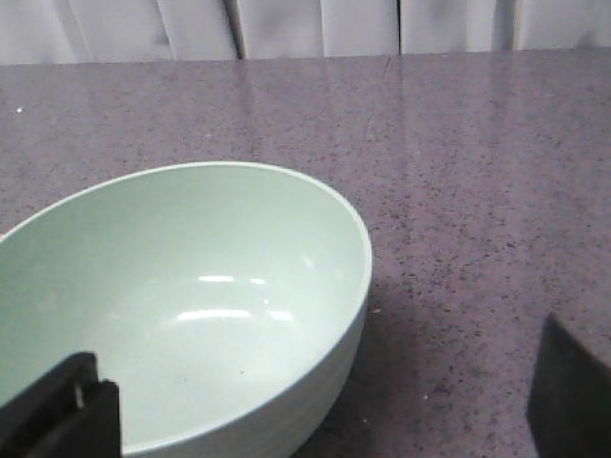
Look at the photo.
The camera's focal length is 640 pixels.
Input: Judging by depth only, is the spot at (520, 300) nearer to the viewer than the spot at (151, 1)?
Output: Yes.
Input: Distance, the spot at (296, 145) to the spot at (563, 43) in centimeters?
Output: 32.8
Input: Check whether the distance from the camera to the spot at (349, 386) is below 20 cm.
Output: No.
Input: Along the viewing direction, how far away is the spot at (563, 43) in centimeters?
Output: 69.4
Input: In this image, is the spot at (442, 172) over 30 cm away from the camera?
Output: Yes.
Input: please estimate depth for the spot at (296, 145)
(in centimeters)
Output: 59.0
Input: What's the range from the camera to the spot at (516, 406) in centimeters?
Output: 33.1
